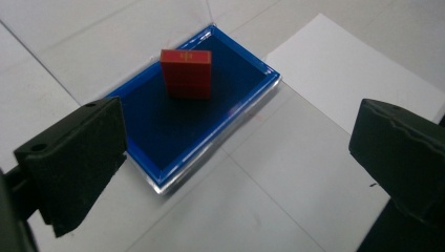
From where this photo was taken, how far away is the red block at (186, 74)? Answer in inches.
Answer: 6.1 in.
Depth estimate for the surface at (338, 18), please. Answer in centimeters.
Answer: 25.6 cm.
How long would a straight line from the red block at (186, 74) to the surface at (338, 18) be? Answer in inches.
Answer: 8.1 in.
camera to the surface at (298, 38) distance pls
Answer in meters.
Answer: 0.237 m.
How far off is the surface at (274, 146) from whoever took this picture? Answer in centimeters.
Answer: 18.3 cm.
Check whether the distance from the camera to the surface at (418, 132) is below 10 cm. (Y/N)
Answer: Y.
